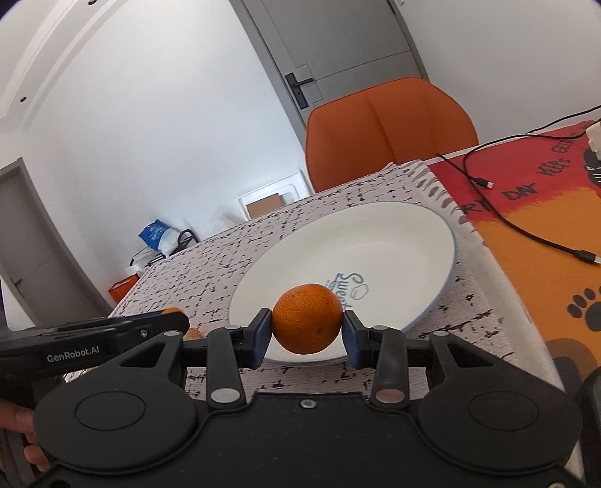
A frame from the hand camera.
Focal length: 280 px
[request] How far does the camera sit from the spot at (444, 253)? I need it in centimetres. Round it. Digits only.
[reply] 20
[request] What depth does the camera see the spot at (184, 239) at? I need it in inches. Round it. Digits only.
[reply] 76
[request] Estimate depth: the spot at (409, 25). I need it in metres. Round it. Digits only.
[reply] 1.16
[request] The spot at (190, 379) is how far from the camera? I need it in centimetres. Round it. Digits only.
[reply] 24
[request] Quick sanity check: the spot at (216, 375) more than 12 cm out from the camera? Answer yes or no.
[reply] no
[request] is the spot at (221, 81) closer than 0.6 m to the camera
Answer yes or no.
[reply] no
